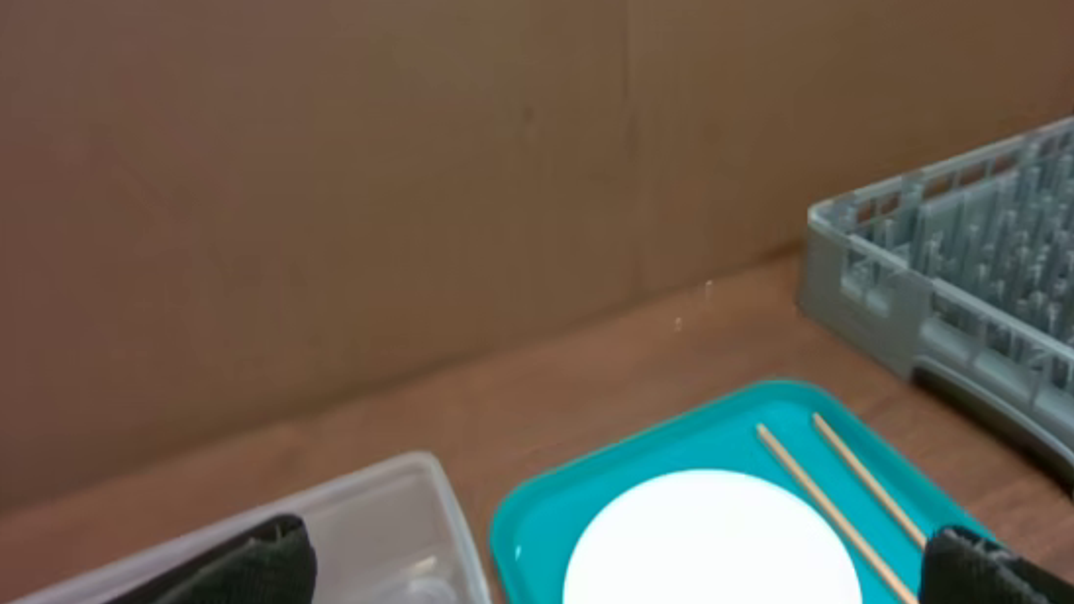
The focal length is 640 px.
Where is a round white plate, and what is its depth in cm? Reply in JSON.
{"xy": [712, 581], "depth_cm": 42.5}
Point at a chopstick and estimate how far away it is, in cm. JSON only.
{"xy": [769, 440], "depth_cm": 52.0}
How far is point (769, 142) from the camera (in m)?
0.677
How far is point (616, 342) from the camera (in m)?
0.663
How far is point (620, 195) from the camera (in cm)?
63.6
